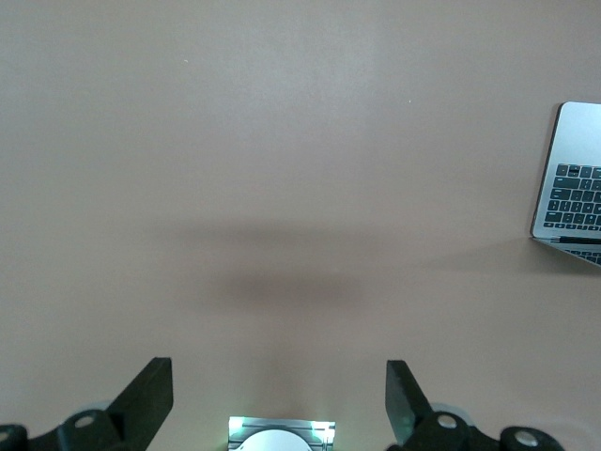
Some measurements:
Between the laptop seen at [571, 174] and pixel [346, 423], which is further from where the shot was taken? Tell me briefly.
Looks like pixel [346, 423].

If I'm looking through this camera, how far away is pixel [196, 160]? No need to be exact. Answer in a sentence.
Its depth is about 55 centimetres.

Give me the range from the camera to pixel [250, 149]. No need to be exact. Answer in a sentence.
I'd estimate 55 centimetres.

